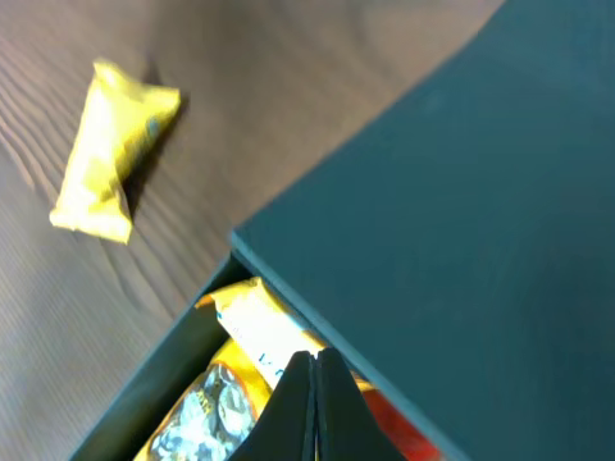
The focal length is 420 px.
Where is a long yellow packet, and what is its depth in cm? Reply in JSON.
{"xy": [130, 108], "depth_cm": 28.7}
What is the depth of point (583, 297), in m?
0.156
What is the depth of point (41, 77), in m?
0.370
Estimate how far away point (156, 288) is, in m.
0.283
